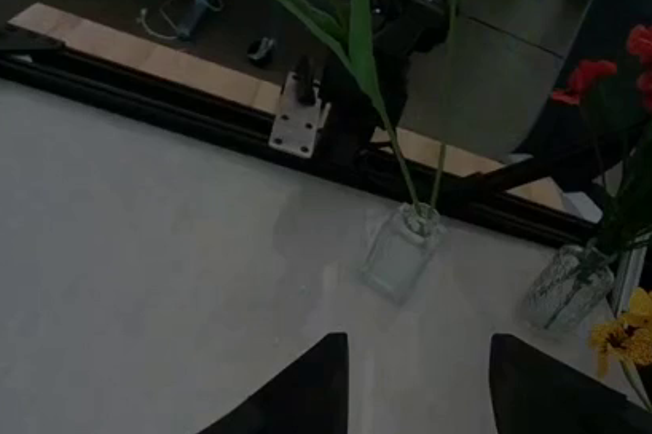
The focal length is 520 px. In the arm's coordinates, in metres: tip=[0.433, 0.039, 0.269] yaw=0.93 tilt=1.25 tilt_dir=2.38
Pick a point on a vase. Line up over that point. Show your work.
Vase: pixel (412, 232)
Spot straight below the gripper: below the picture
Error right in the picture ≈ 0.085 m
Error up in the picture ≈ 0.321 m
Picture right, in the arm's axes = (cos(yaw), sin(yaw)) = (cos(0.93), sin(0.93)) = (0.598, 0.802)
Picture up, in the arm's axes = (-sin(yaw), cos(yaw)) = (-0.802, 0.598)
Move = error right × picture right + error up × picture up = 0.085 × (0.598, 0.802) + 0.321 × (-0.802, 0.598) = (-0.207, 0.260) m
Target = tip + move = (0.433, 0.039) + (-0.207, 0.260) = (0.226, 0.299) m
Distance to move = √((-0.207)² + 0.260²) = 0.332 m
Lined up before the move (within 0.02 m)? 0.332 ≥ 0.02, so no
